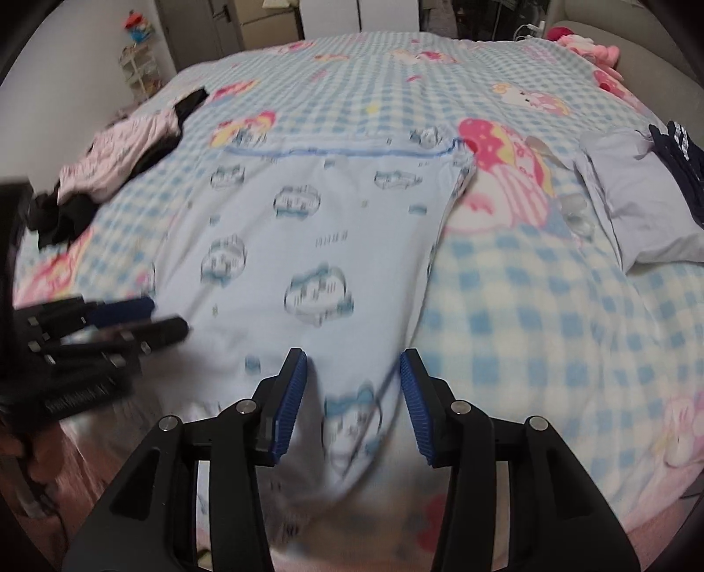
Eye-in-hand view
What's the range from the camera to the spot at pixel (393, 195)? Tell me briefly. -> 192 millimetres or so.
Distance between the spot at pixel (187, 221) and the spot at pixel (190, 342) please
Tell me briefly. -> Roughly 119 millimetres.
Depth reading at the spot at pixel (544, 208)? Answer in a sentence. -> It's about 178 millimetres away.
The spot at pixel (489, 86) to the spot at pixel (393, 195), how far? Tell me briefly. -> Looks like 424 millimetres.
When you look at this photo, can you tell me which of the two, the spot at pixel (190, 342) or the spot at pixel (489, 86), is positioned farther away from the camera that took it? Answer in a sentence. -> The spot at pixel (489, 86) is the farther one.
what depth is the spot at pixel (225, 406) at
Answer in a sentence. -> I'd say 122 millimetres.
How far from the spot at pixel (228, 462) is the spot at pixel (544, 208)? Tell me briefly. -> Close to 256 millimetres.
